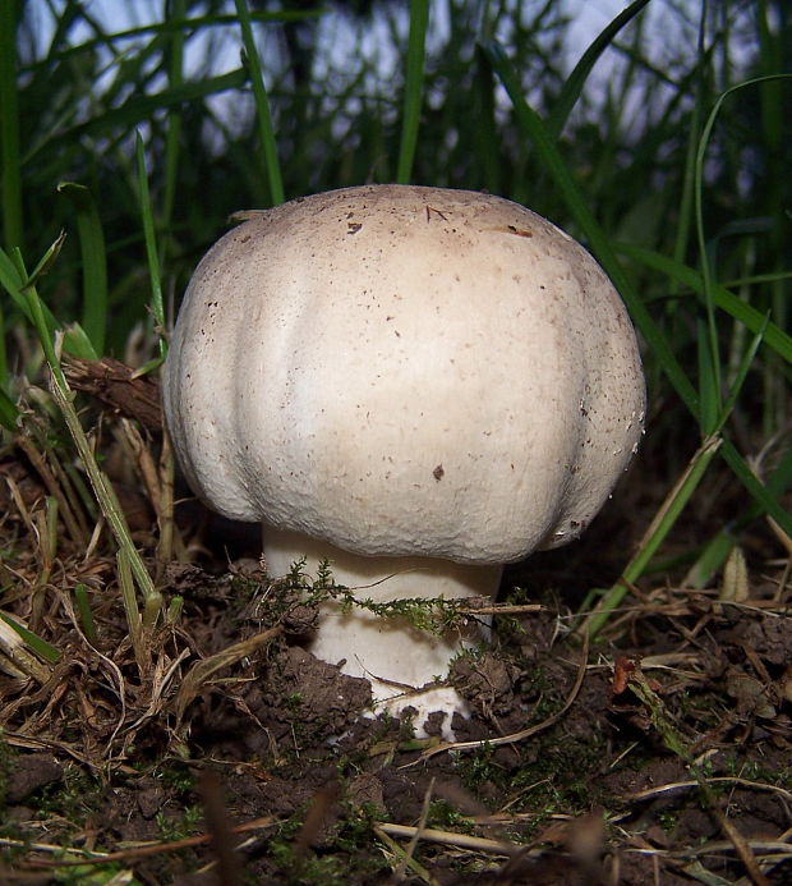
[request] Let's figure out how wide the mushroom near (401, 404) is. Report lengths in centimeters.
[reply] The mushroom near (401, 404): about 7.2 centimeters.
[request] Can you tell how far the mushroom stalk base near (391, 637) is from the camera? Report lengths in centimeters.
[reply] About 19.1 centimeters from the camera.
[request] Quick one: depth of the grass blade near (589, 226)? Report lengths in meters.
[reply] Its depth is about 0.211 meters.
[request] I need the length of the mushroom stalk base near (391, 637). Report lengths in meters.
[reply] 0.041 meters, roughly.
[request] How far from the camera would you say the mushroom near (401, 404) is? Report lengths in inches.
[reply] Maybe 6.5 inches.
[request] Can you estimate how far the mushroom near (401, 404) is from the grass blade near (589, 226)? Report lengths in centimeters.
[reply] That's roughly 6.4 centimeters.
